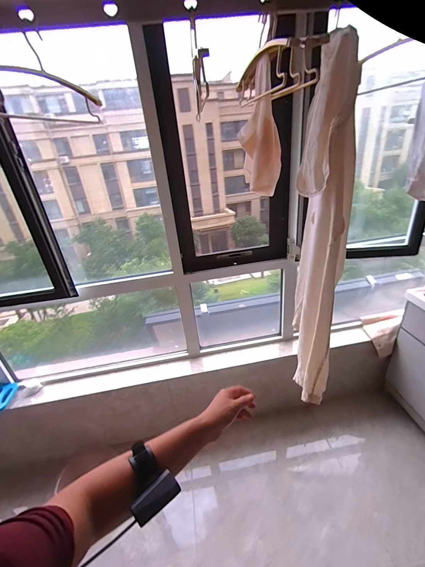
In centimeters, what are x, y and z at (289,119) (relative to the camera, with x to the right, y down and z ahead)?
(33.1, -70.4, 109.5)

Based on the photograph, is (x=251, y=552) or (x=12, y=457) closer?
(x=251, y=552)

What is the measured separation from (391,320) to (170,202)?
1.45 m

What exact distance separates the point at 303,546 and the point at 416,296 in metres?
1.27

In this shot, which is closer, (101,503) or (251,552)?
(101,503)

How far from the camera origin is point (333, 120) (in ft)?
1.50

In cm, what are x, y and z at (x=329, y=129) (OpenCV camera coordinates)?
(21.2, -27.8, 46.1)

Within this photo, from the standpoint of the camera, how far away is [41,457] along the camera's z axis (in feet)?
4.88

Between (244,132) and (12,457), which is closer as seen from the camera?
(244,132)

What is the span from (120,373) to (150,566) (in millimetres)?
856

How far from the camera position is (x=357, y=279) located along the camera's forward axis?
5.903 ft

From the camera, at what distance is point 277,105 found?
104.9cm

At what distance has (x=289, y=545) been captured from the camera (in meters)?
1.11

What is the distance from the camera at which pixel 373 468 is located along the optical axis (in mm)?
1354

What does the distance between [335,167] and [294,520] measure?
149.7 centimetres

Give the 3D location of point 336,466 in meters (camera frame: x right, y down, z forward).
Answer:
(0.692, 1.025, 1.425)

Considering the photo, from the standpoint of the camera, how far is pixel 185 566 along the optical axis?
109.2cm

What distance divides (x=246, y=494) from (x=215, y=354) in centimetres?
70.0

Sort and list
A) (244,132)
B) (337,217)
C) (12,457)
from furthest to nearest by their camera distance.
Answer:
(12,457) > (244,132) > (337,217)

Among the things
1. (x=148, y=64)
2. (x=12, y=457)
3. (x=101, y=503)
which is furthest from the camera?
(x=12, y=457)

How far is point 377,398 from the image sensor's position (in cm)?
160.0

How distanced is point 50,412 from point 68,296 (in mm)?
754

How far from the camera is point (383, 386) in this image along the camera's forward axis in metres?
1.59
